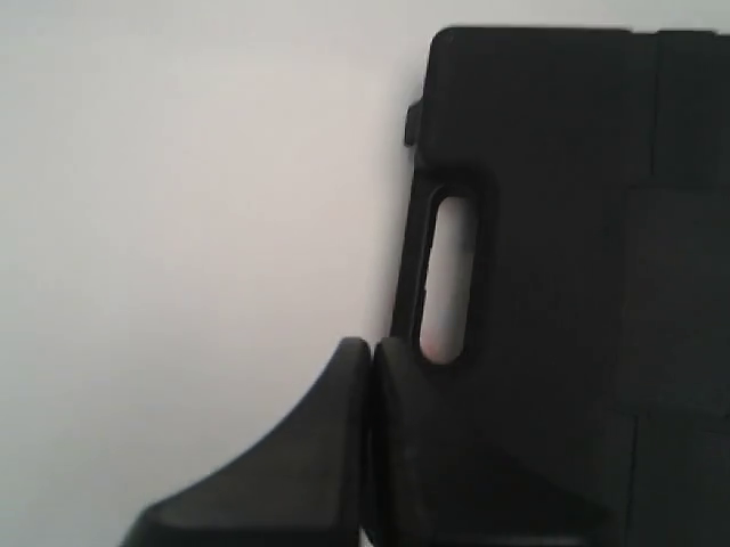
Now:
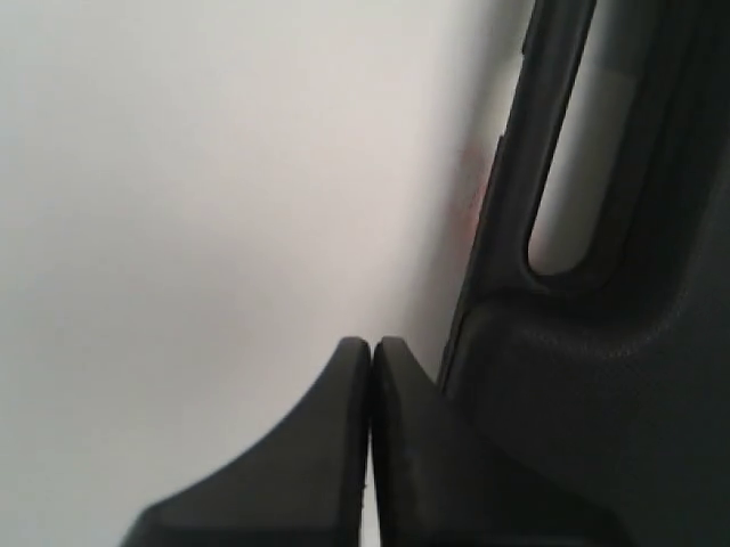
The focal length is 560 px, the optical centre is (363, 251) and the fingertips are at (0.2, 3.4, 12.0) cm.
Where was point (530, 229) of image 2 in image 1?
[418, 326]
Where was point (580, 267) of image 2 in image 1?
[455, 356]
